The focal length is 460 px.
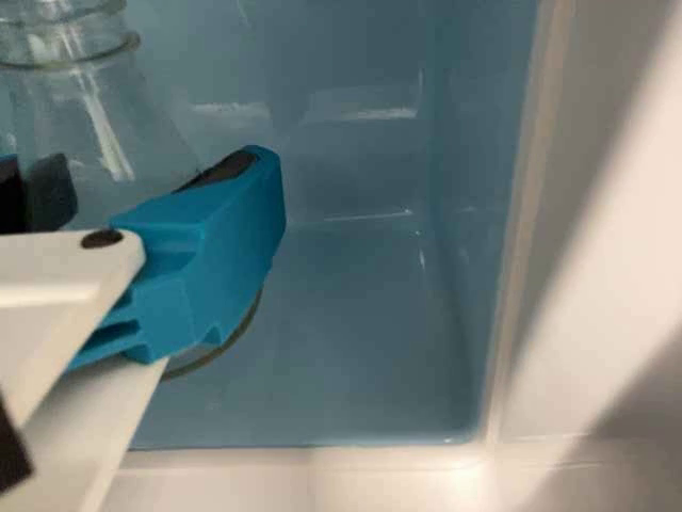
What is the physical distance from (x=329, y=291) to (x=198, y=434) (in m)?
0.072

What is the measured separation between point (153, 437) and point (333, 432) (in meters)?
0.059

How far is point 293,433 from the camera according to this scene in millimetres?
148

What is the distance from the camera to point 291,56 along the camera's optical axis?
0.616ft

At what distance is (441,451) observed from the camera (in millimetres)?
139

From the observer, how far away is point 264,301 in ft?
0.629

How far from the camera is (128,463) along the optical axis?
14.8 centimetres

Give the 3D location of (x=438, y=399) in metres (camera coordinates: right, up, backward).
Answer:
(0.033, -0.046, -0.150)

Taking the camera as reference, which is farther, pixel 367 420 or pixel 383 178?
pixel 383 178

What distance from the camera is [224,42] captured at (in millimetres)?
187

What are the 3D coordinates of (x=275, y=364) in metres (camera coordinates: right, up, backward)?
(-0.022, -0.039, -0.168)

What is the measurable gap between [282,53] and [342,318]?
108 mm

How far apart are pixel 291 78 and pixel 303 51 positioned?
0.012 metres

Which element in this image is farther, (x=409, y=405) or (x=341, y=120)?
(x=341, y=120)

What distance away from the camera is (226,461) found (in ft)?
0.476

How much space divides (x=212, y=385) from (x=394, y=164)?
0.120 m

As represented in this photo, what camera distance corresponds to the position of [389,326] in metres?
0.174

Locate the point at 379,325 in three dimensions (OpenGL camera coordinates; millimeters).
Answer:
(16, -26, -175)

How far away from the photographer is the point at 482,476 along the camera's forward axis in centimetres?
13.3
